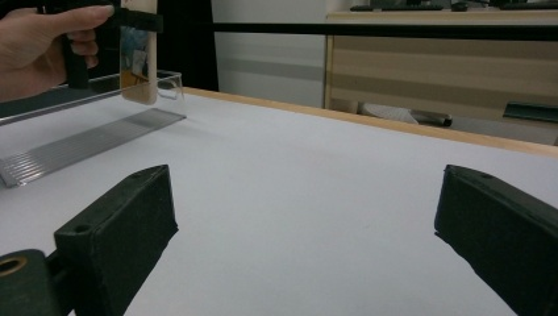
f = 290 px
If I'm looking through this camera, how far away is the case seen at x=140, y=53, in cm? Close to 40 cm.
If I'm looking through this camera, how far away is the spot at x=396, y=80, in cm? Close to 137 cm.
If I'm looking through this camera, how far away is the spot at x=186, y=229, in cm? Close to 24 cm.
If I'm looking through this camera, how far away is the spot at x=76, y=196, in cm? Close to 29 cm.
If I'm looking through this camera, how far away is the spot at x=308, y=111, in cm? Close to 56 cm.
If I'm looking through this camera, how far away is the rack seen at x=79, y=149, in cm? Close to 38 cm.
